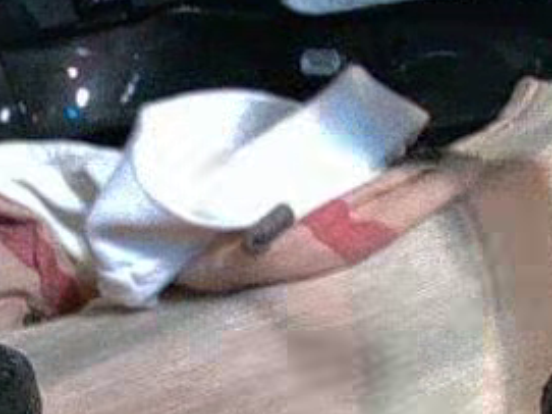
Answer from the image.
Question: distance from camera to the white garment at pixel (223, 164)? I need it in centimetres. No need to be exact. Leave out the unit.
Answer: 26

Question: Determine the distance from the white garment at pixel (223, 164) to the point at (414, 125). I need it in centimetres. No need to be exact. Leave out the unit.
Answer: 8

Question: So is the point at (414, 125) further from the camera than 10 centimeters, would you say? Write 1 for yes and 0 for no.
Answer: 1

